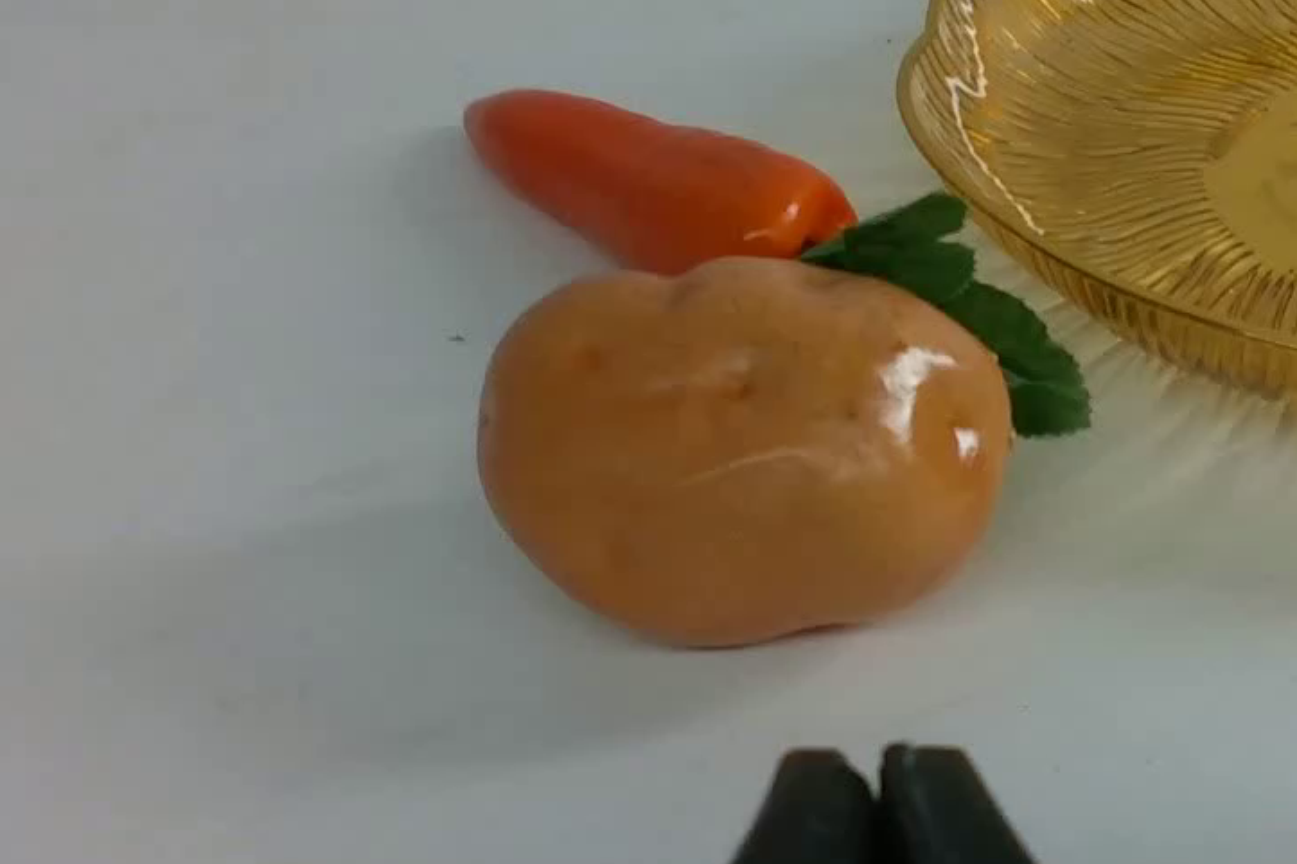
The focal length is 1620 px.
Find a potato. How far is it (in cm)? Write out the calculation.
Pixel: (746, 430)
Edge pixels: (483, 484), (1008, 416)
Size in the image = √((1008 − 483)² + (484 − 416)²) = 529 px
True size ≈ 9.0 cm
Distance = focal length × true size ÷ size in the image = 1620 × 9.0 ÷ 529 = 27.6 cm
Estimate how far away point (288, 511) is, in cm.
33.1
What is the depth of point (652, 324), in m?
0.27
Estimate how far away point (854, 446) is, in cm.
25.7
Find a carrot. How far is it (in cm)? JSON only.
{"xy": [681, 196], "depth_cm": 35.2}
